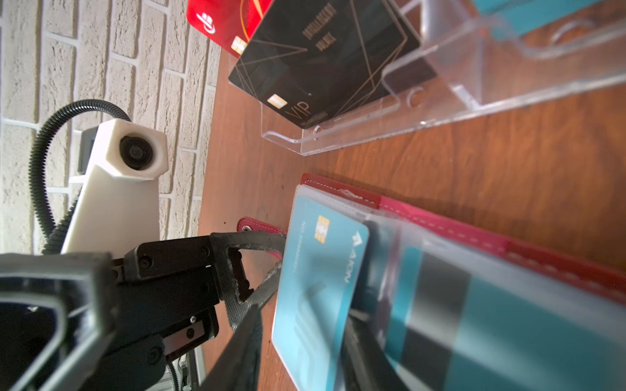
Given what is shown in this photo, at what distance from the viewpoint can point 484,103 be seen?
0.062 metres

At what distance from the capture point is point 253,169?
0.229 m

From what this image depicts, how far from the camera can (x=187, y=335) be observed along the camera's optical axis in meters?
0.147

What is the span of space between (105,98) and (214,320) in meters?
0.522

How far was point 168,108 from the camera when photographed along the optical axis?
20.18 inches

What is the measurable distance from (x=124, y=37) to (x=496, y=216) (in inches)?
25.44

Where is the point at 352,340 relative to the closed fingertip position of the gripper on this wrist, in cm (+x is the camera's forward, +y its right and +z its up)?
(-1.9, 1.9, 0.3)

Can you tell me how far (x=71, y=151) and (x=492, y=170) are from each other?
25.25 inches

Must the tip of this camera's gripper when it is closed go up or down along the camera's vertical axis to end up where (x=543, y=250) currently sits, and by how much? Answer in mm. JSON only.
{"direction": "up", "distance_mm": 37}

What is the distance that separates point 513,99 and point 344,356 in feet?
0.308

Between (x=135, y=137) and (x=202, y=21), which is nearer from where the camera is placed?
(x=202, y=21)

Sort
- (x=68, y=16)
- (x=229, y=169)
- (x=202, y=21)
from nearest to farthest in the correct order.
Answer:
(x=202, y=21)
(x=229, y=169)
(x=68, y=16)

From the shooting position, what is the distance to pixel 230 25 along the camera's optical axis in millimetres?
104

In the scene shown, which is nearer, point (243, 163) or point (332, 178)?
point (332, 178)

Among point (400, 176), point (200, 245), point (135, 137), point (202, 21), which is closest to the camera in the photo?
point (400, 176)

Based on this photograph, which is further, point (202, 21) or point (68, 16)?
point (68, 16)

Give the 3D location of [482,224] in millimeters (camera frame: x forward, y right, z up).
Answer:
(62, 52, -9)

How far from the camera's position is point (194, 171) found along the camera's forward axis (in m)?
0.566

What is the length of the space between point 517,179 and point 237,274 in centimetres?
14.9

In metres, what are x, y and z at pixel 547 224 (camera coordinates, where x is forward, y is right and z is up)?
(0.052, 0.058, -0.008)

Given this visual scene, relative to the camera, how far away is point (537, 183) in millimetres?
54

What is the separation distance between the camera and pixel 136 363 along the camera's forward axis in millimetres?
113

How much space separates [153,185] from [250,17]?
4.44 inches

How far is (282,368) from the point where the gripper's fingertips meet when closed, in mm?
79

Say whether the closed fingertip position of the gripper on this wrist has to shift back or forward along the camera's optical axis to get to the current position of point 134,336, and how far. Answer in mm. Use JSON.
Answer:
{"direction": "forward", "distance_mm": 22}

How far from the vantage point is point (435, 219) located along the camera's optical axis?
0.072m

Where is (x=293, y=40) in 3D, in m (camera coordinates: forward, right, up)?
(0.081, -0.003, 0.052)
